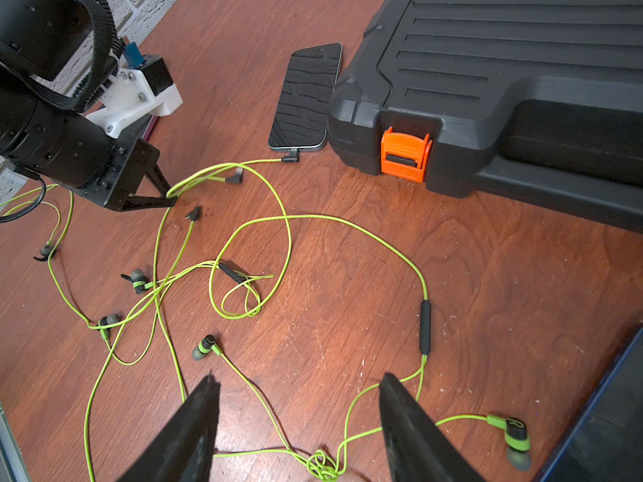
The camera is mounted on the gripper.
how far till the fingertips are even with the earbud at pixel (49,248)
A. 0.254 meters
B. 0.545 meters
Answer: A.
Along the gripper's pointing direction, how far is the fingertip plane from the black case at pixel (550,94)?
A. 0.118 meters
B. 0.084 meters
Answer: A.
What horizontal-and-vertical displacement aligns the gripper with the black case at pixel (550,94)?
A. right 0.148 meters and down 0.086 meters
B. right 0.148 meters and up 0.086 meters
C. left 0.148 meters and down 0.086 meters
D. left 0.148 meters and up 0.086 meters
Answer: B.
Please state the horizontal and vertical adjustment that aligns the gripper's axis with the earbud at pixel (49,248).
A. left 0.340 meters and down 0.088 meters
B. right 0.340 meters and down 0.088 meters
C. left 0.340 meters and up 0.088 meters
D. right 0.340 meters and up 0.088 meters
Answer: A.
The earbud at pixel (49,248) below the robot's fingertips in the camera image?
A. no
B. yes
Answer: A.
